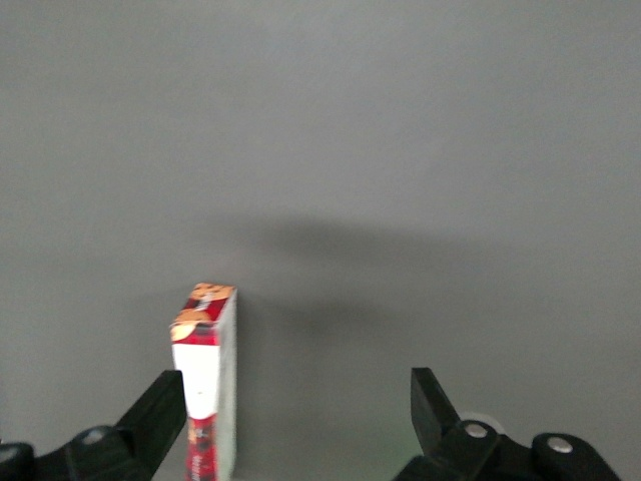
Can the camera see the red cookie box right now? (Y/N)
Y
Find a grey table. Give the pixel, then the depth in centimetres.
(401, 151), 36.2 centimetres
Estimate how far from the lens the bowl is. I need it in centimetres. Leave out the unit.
no bowl in view
